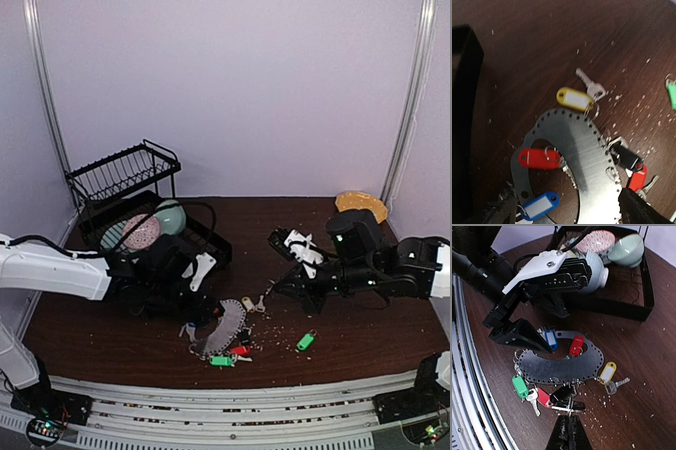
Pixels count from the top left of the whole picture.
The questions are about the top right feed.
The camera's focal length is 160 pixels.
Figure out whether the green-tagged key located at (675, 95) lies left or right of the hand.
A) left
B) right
B
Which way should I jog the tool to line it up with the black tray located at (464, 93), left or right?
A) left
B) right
A
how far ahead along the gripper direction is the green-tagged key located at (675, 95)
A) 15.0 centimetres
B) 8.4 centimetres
A
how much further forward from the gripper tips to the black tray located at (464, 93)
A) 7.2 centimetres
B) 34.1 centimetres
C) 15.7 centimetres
A
